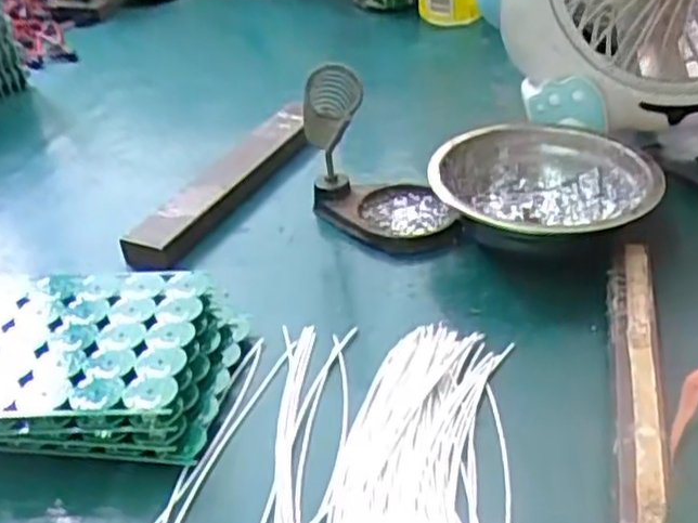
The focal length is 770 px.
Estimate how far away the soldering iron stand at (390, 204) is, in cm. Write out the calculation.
Endpoints: (312, 71), (441, 247)
Real size ≈ 12.6 cm
Apparent size = √((441 − 312)² + (247 − 71)²) = 218 px
Distance from the camera = focal length × real size ÷ apparent size = 770 × 12.6 ÷ 218 = 44.5 cm
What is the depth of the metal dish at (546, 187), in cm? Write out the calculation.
Endpoints: (427, 179), (666, 179)
Real size ≈ 13.7 cm
Apparent size = 666 − 427 = 239 px
Distance from the camera = focal length × real size ÷ apparent size = 770 × 13.7 ÷ 239 = 44.1 cm
